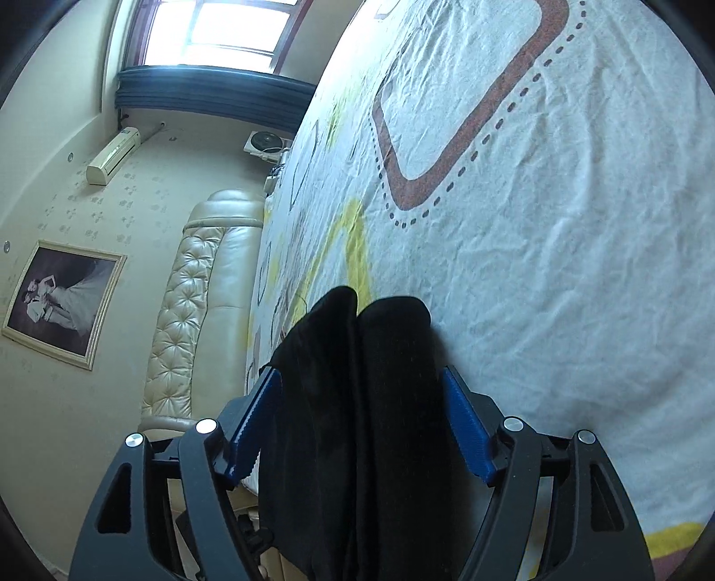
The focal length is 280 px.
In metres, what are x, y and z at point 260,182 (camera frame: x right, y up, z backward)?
(-0.931, 1.079, -2.227)

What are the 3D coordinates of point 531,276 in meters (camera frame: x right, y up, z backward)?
(0.065, 0.010, -0.092)

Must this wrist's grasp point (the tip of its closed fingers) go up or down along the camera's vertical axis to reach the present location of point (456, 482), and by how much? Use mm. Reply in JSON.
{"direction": "down", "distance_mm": 48}

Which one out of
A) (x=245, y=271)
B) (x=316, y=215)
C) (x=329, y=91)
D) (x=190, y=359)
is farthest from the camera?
(x=245, y=271)

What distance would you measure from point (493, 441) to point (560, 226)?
79 millimetres

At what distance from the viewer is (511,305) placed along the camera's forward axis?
100 millimetres

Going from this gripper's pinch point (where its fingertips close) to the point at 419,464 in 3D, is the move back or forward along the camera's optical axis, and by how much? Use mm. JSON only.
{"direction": "back", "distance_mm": 33}

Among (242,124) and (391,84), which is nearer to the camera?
(391,84)

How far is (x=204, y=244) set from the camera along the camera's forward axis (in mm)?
1495

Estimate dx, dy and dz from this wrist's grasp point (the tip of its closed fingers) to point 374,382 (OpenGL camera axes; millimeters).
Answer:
(4, 1, 14)

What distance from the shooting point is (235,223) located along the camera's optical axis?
1.589m

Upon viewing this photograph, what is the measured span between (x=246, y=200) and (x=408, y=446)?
6.421 feet

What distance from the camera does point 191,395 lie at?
1049mm

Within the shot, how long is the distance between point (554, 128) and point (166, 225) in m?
2.314

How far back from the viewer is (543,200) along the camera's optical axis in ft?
0.289

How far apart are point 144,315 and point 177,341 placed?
1.573ft

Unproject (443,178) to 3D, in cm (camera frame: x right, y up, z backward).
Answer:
(4.9, 7.5, -15.1)

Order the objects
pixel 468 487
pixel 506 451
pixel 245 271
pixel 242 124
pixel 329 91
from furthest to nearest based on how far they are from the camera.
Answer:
1. pixel 242 124
2. pixel 245 271
3. pixel 329 91
4. pixel 468 487
5. pixel 506 451

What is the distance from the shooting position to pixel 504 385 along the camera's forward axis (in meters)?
0.096

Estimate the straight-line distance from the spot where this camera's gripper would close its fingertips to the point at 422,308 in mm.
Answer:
43

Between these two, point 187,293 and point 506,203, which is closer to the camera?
point 506,203

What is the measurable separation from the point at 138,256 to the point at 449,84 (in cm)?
214.1

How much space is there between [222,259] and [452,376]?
163.0cm

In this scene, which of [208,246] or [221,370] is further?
[208,246]

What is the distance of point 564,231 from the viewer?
0.079 metres

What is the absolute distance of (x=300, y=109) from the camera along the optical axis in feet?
7.386

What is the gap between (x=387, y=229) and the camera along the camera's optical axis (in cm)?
21.0
